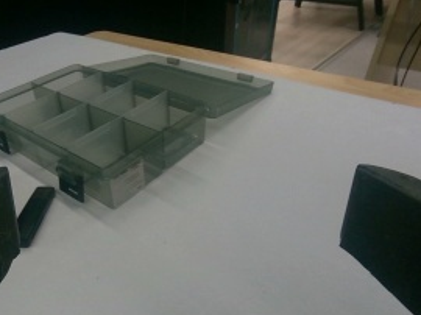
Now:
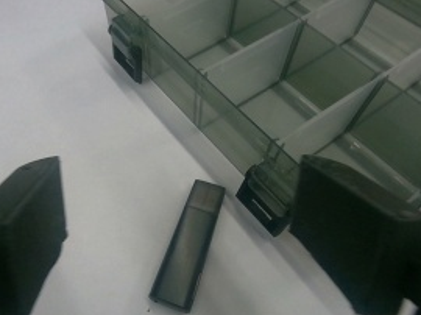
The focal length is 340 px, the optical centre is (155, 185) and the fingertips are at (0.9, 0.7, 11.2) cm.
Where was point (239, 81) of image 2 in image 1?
[61, 136]
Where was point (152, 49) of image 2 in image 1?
[10, 131]
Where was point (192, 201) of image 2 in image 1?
[33, 195]
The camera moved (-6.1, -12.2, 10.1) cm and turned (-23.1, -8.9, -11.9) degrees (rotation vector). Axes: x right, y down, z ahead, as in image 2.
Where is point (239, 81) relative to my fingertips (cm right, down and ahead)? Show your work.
In image 1: (61, 136)
Lens distortion: small
Without the rotation = (61, 136) rotated by (23.1, 8.9, 11.9) degrees = (135, -33)
Disparity in y = -33 - 81 = -114 px
Pixels from centre = -33 - 185 = -218 px
Depth = (focal length * move down - pixels from centre * move ahead) / disparity = (340 * (-12.2) - (-218) * 10.1) / (-114) = (-4148 - (-2201.8)) / (-114) = -1946.2 / (-114) = 17.1 cm
Right of the camera = (x - centre x) * depth / focal length = (239 - 155) * 17.1 / 340 = 4.2 cm
Down from the camera = (y - centre y) * depth / focal length = (81 - 185) * 17.1 / 340 = -5.2 cm
From the fingertips = (right, down, depth) - fingertips = (4.2, -5.2, 17.1) - (0.9, 0.7, 11.2) = (3.3, -5.9, 5.9) cm
Between the fingers? no
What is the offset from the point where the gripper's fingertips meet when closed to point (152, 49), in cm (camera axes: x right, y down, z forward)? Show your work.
In image 1: (10, 131)
Lens distortion: small
Without the rotation = (10, 131) rotated by (23.1, 8.9, 11.9) degrees = (81, -49)
Disparity in y = -49 - 49 = -98 px
Pixels from centre = -49 - 185 = -234 px
Depth = (focal length * move down - pixels from centre * move ahead) / disparity = (340 * (-12.2) - (-234) * 10.1) / (-98) = (-4148 - (-2363.4)) / (-98) = -1784.6 / (-98) = 18.2 cm
Right of the camera = (x - centre x) * depth / focal length = (152 - 155) * 18.2 / 340 = -0.2 cm
Down from the camera = (y - centre y) * depth / focal length = (49 - 185) * 18.2 / 340 = -7.3 cm
From the fingertips = (right, down, depth) - fingertips = (-0.2, -7.3, 18.2) - (0.9, 0.7, 11.2) = (-1.1, -8.0, 7.0) cm
Between the fingers? no
